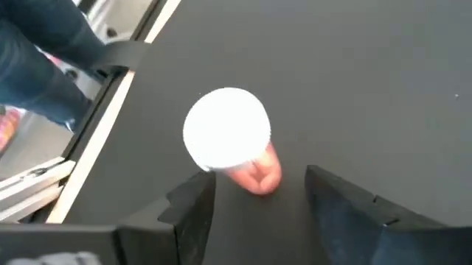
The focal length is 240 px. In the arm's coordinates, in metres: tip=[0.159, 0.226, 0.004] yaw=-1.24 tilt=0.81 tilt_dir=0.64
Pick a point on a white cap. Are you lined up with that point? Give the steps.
White cap: at (226, 124)
Going straight down, the gripper lands at: (260, 173)
Gap right in the picture ≈ -0.003 m
Gap up in the picture ≈ 0.009 m
Picture right, in the arm's axes = (cos(yaw), sin(yaw)) = (cos(-1.24), sin(-1.24)) = (0.325, -0.946)
Picture up, in the arm's axes = (-sin(yaw), cos(yaw)) = (0.946, 0.325)
Move = gap right × picture right + gap up × picture up = -0.003 × (0.325, -0.946) + 0.009 × (0.946, 0.325) = (0.008, 0.006) m
Target = tip + move = (0.159, 0.226) + (0.008, 0.006) = (0.167, 0.232) m
Distance to move = √(0.008² + 0.006²) = 0.010 m
Lined up (within 0.02 m)? 0.010 < 0.02, so yes
